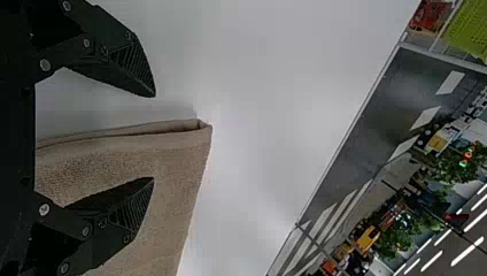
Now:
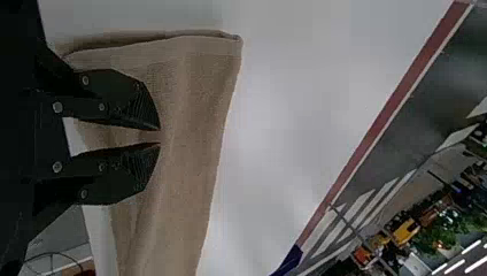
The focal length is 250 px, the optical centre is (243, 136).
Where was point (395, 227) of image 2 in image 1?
[358, 235]
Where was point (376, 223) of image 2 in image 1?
[340, 233]
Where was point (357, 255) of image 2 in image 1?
[326, 267]
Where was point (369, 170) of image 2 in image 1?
[330, 186]
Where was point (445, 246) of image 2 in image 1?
[402, 248]
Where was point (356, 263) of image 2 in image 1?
[326, 275]
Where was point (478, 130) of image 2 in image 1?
[420, 140]
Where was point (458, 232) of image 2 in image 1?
[413, 234]
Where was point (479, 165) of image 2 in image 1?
[423, 169]
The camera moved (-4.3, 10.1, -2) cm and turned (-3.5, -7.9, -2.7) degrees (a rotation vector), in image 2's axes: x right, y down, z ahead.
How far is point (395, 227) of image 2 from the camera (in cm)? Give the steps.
Same point in image 1: (358, 235)
Lens distortion: small
Corrected for the turn = (358, 235) rotated by (3.5, 7.9, 2.7) degrees = (395, 231)
Disparity in y = 231 − 227 = 4 px, too small to triangulate
Depth by eye ≈ 810.2 cm
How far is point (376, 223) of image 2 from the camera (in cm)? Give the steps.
Same point in image 1: (340, 233)
Lens distortion: small
Corrected for the turn = (340, 233) rotated by (3.5, 7.9, 2.7) degrees = (375, 227)
Disparity in y = 227 − 223 = 4 px, too small to triangulate
Depth by eye ≈ 713.8 cm
